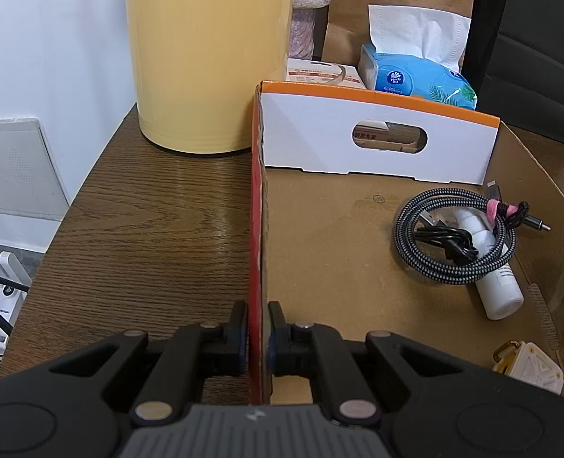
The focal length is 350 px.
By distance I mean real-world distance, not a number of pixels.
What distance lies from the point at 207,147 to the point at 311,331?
22.0cm

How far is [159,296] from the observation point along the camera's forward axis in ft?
0.647

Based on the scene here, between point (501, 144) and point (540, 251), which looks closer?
point (540, 251)

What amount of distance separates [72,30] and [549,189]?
69.6cm

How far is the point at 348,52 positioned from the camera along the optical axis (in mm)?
433

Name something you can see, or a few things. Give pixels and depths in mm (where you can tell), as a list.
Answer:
- coiled braided cable (453,238)
- tall yellow thermos jug (208,38): 213 mm
- black paper bag (539,28)
- white bottle (497,285): 193 mm
- brown wooden table (147,238): 224 mm
- open cardboard box (329,238): 239 mm

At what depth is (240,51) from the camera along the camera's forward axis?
23.0cm

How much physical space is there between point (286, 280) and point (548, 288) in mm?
206

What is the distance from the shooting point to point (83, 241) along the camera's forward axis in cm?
21.6

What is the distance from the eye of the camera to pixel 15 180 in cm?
69.2

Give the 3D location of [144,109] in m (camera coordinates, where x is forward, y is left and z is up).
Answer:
(0.270, 0.116, 0.103)

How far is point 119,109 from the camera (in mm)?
582

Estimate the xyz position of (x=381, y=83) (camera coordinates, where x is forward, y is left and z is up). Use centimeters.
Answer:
(34.6, -11.0, 15.7)

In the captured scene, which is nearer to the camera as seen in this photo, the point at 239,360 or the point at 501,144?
the point at 239,360

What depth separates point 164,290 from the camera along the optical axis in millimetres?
201

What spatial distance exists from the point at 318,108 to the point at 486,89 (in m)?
0.318

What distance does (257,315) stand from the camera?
4.65 inches
